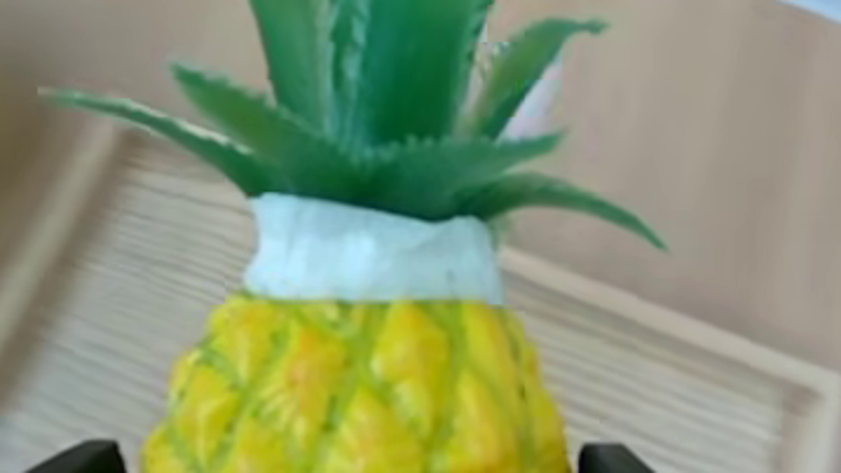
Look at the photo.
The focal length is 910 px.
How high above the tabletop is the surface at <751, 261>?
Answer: 0.0 cm
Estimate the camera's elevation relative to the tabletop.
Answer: 29.8 cm
